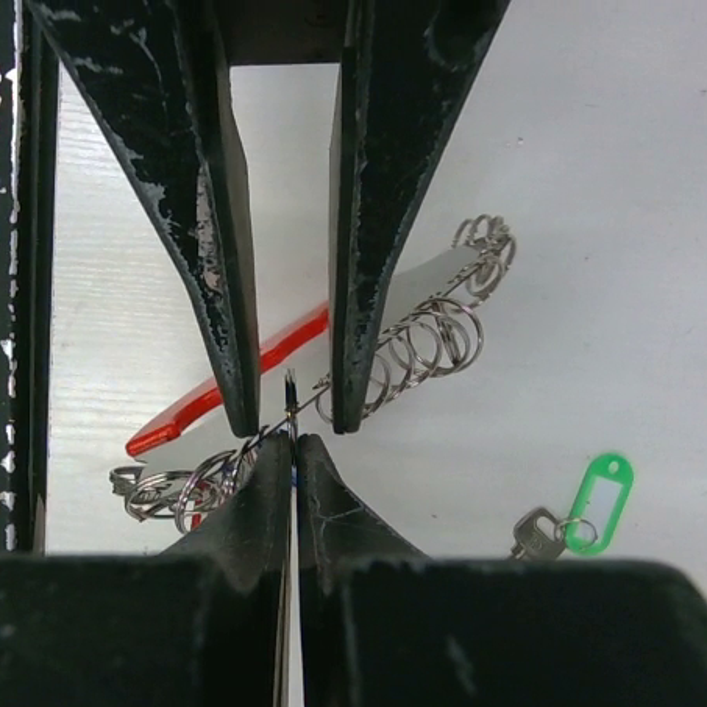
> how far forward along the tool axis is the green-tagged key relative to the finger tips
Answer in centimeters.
3.8
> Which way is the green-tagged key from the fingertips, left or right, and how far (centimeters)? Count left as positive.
-13.1
